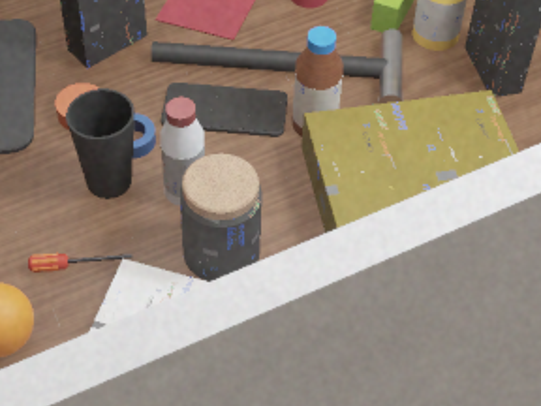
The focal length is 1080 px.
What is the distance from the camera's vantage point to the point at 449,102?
119.9 centimetres

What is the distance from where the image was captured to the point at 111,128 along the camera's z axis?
1.164 m

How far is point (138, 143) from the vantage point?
1202 mm

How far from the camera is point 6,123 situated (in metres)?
1.228

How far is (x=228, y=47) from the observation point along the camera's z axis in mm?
1292

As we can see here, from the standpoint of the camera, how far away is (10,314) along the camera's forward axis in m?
1.013

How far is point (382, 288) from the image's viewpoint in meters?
0.421

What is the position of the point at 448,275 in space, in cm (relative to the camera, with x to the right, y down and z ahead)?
(7.0, 2.8, 44.0)

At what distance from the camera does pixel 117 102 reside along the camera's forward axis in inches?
44.59

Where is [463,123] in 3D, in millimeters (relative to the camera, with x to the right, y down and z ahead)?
(206, -86, 1180)

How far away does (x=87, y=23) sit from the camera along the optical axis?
1.246 meters

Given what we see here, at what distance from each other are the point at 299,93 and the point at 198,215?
22.7 centimetres

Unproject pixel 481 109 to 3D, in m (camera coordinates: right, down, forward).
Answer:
(0.228, -0.101, 1.193)
